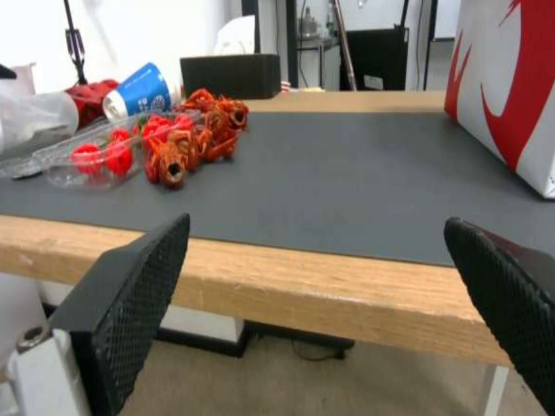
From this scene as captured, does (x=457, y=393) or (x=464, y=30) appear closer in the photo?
(x=464, y=30)

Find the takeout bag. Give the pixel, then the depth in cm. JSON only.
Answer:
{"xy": [531, 74], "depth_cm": 25.4}

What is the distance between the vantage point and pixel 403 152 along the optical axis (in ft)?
1.185

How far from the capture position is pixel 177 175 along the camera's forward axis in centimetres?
31.5

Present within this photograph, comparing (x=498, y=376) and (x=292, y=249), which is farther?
(x=498, y=376)

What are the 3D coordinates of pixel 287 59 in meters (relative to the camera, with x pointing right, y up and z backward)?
(0.044, 0.494, -1.372)

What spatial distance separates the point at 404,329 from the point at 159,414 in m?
1.089

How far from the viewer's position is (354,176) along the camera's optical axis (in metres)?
0.313

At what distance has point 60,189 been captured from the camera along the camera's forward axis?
1.124ft

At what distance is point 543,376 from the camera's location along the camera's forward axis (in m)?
0.072

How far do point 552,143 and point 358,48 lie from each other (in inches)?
104.75

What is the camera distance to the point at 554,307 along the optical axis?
0.069 meters

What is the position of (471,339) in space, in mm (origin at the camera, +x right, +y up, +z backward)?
(97, -50, -150)

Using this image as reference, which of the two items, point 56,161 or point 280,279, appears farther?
point 56,161

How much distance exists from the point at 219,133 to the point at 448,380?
1.048 meters

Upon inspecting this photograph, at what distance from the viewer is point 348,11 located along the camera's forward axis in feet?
8.311

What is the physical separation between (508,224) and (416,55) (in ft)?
8.252

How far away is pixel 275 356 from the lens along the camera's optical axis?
1180mm
